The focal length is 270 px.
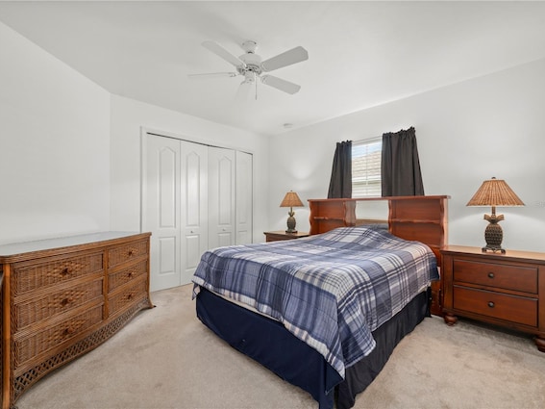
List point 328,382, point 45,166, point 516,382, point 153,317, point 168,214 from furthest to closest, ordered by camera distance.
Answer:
point 168,214
point 153,317
point 45,166
point 516,382
point 328,382

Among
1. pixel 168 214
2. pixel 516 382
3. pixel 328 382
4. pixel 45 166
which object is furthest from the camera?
pixel 168 214

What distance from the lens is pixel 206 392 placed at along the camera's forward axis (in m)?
1.70

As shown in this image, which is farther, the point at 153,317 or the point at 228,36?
the point at 153,317

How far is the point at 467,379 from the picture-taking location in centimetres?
186

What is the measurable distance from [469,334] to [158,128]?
426 cm

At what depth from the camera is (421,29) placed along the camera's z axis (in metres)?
2.15

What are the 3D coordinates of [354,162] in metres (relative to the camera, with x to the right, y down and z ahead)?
(1.22, -0.63, 4.03)

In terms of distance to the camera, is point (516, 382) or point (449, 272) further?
point (449, 272)

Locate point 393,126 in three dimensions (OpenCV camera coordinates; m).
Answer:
(1.62, -1.05, 3.63)

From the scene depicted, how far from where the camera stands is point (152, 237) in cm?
364

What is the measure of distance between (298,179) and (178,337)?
10.5 feet

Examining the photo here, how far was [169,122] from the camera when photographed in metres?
3.81

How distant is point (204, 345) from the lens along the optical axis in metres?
2.27

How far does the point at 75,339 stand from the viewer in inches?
77.2

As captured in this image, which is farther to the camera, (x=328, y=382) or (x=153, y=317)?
(x=153, y=317)

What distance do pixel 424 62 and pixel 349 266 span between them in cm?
216

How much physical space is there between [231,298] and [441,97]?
10.8 ft

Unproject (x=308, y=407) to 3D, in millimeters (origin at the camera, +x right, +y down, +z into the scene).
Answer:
(208, 1204, 1586)

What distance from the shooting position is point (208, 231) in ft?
14.1

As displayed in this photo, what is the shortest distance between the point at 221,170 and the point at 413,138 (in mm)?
2863

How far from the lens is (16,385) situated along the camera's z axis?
1565mm

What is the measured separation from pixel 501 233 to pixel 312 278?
210 centimetres
